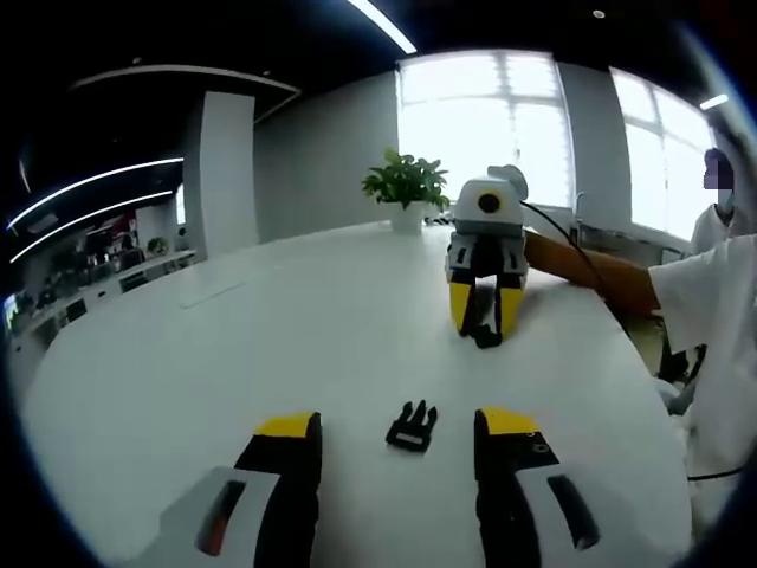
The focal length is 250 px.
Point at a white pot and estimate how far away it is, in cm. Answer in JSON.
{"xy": [406, 219], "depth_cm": 95.2}
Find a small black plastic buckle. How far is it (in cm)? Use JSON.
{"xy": [408, 434], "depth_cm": 11.1}
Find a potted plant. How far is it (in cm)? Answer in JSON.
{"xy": [408, 184], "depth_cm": 92.8}
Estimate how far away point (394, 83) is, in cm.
196.8
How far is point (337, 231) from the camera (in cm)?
112.4
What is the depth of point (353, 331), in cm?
22.4
